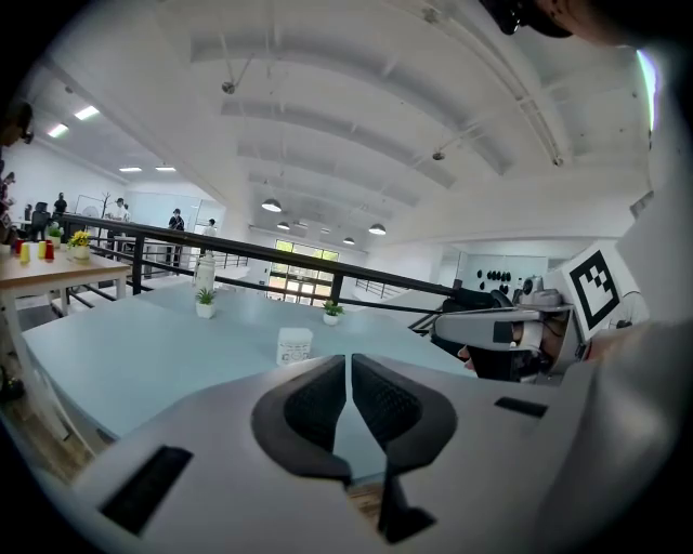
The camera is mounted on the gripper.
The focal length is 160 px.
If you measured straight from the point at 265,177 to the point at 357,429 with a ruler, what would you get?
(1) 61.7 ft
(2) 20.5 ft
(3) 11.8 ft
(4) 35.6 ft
(2)
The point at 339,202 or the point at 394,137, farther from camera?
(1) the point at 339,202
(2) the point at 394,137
(1)
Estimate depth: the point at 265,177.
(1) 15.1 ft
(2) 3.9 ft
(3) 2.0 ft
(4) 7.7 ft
(1)
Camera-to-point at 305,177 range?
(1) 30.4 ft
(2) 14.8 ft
(2)
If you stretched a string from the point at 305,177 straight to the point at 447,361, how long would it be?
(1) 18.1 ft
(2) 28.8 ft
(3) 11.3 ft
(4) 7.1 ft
(1)
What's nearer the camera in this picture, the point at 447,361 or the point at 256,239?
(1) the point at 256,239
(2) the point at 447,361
(2)
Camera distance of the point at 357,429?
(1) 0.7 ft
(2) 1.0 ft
(1)
